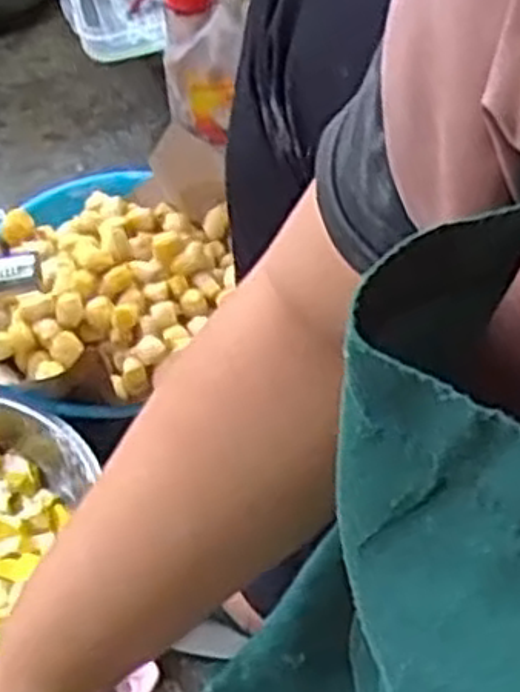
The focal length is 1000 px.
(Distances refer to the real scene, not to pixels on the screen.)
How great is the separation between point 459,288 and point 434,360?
0.071ft

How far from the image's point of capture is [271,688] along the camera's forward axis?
0.56 m

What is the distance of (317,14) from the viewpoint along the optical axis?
486 mm

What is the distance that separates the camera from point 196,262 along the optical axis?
0.86m

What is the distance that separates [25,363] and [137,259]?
13.0 centimetres

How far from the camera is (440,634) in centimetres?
21.0

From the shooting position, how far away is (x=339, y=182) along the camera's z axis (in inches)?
13.07

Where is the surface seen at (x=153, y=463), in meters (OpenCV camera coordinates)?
(-0.043, 0.047, 0.392)

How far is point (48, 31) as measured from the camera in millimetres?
1133

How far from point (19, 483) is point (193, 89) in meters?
0.38

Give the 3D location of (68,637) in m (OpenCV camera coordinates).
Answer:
(-0.080, 0.121, 0.408)

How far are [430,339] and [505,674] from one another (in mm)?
77

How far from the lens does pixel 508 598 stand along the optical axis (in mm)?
194

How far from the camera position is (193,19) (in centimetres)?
86.0

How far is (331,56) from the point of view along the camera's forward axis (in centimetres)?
48.1

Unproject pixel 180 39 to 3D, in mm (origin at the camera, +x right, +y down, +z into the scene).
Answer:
(-69, -265, 869)

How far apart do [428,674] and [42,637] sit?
0.784ft

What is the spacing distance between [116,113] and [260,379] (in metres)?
0.74
